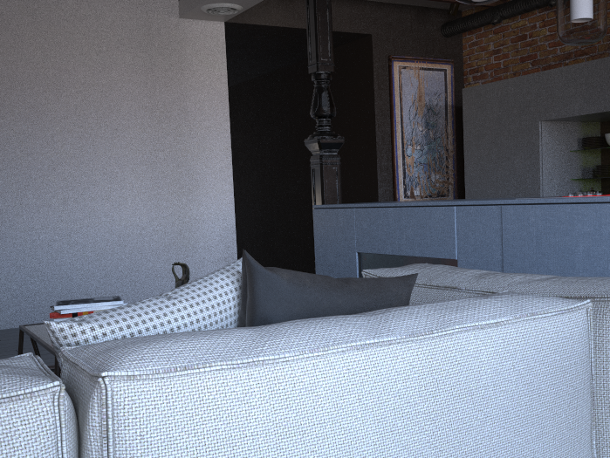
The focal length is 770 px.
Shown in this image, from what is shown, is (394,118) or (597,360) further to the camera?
(394,118)

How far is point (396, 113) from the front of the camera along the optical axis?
24.7 feet

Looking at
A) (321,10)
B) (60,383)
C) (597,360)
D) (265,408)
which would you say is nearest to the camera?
(60,383)

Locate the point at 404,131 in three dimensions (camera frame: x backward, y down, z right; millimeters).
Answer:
(-7577, -954, 975)

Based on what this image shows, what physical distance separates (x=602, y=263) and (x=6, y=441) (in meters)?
2.32

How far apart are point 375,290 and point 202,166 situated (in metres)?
5.12

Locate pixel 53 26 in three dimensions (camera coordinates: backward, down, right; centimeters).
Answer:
(-609, -154, -191)

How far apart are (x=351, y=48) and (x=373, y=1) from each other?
1.75 feet

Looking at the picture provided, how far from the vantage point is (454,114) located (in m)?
7.86

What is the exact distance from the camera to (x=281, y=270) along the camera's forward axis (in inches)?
62.2

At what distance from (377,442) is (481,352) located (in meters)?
0.28

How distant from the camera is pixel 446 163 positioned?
7.83 m

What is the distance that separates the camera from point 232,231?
22.3ft

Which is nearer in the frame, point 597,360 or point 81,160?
point 597,360

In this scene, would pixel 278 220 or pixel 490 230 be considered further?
pixel 278 220

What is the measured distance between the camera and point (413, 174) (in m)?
7.64

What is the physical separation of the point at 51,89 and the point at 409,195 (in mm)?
3424

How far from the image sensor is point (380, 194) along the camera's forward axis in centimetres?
752

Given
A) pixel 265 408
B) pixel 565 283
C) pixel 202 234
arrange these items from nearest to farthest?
pixel 265 408 → pixel 565 283 → pixel 202 234

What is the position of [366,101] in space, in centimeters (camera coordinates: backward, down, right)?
(-759, -124, 61)

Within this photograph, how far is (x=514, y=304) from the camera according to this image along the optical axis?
5.06 feet

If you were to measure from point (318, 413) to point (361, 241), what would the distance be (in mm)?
3054

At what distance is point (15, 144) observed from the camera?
5.96 meters
